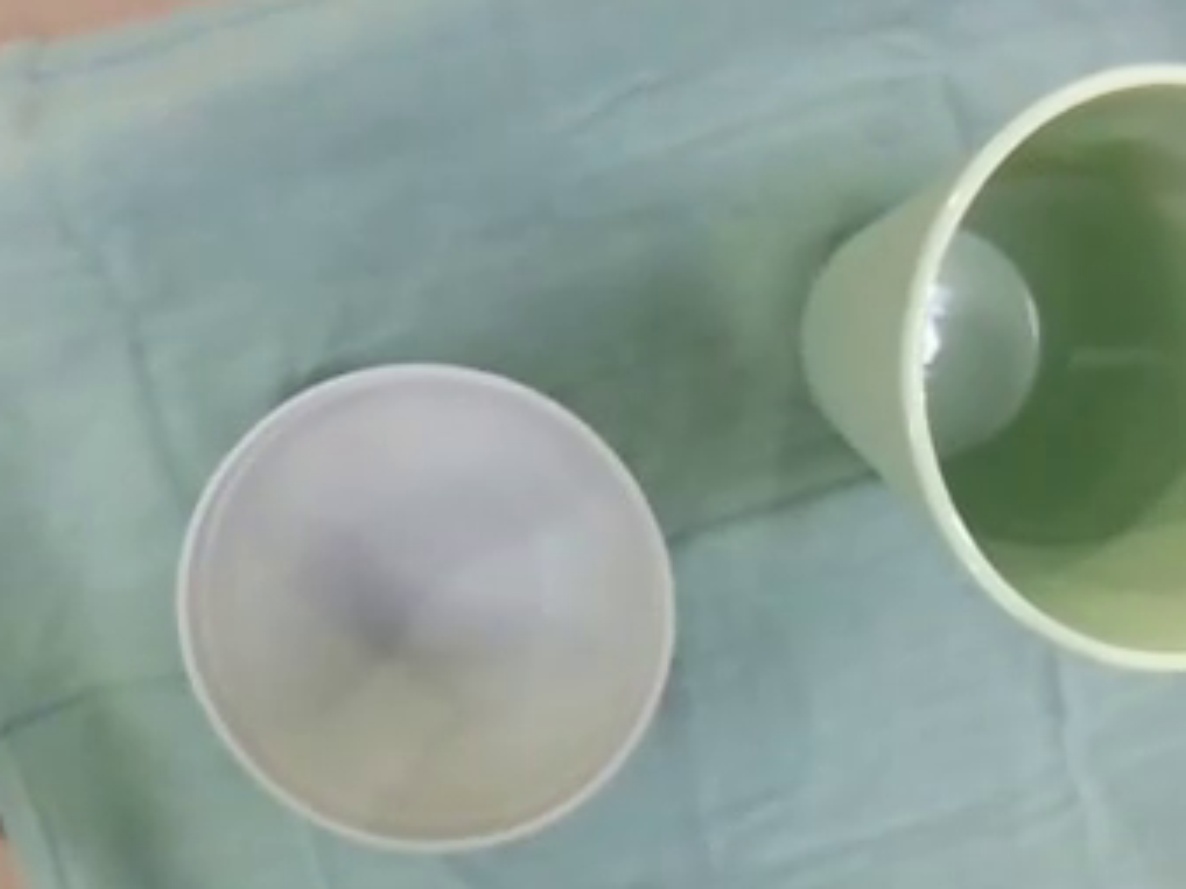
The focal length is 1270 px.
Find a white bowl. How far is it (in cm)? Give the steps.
Pixel: (421, 575)
Opposite edges: (180, 607), (673, 607)
Size in the image = 673 - 180 = 493 px
Real size ≈ 11.8 cm
Depth = focal length · real size / size in the image = 1270 · 11.8 / 493 = 30.4 cm
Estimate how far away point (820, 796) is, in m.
0.345
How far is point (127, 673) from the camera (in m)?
0.335
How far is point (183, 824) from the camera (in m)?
0.342
